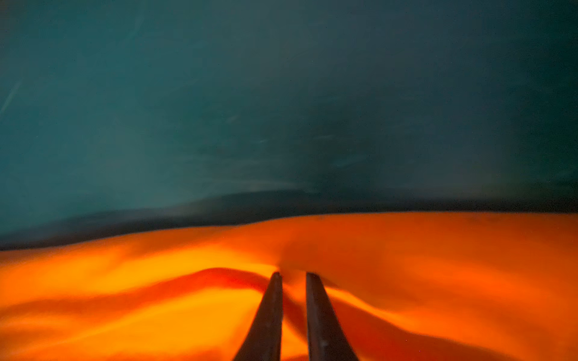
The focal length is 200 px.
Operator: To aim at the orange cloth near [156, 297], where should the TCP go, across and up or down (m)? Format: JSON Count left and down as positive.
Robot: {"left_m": 0.071, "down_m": 0.019}
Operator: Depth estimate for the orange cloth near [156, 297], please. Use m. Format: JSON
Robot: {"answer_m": 0.110}
